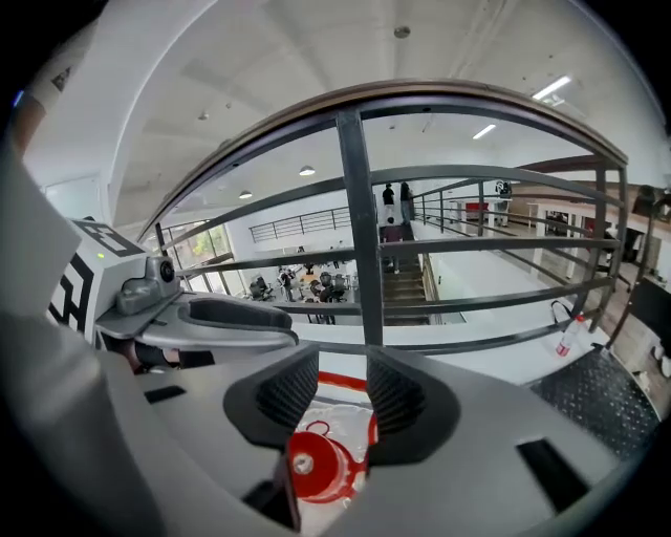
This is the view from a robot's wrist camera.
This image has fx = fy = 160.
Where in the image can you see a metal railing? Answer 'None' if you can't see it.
(362, 232)
